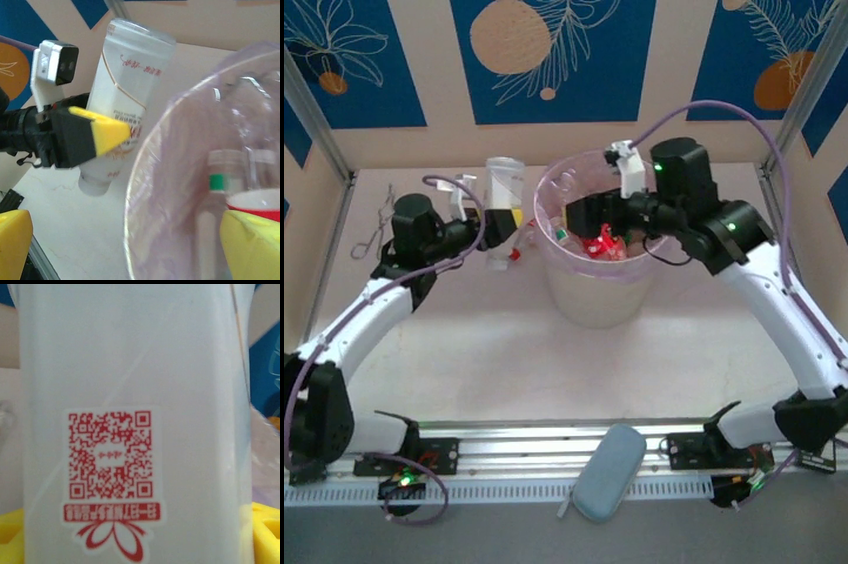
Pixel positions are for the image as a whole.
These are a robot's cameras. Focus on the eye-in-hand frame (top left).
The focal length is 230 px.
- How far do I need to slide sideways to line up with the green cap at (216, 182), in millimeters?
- right 105 mm
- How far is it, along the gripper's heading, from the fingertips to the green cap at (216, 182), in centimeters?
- 14.5 cm
